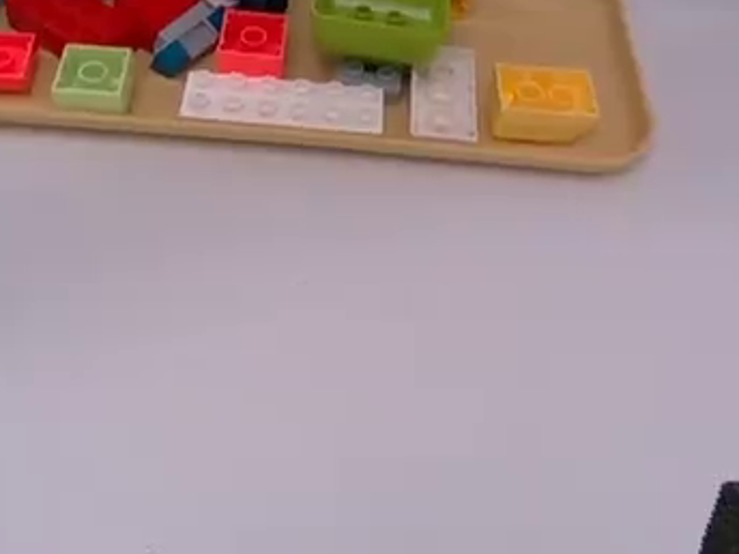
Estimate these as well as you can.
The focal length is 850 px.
Does nudging the yellow block located at (546, 104) toward the left edge of the picture mean closing in on the green box-shaped block located at (379, 7) sideways? Yes
Scanning the photo from top to bottom, do you reach the green box-shaped block located at (379, 7) after the yellow block located at (546, 104)? No
